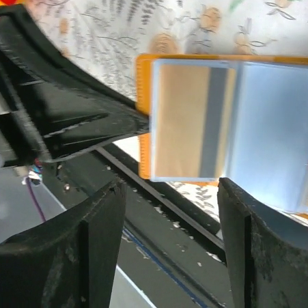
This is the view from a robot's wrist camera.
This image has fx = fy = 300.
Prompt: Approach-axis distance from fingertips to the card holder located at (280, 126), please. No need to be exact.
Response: 0.05 m forward.

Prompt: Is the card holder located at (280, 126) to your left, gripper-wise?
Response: no

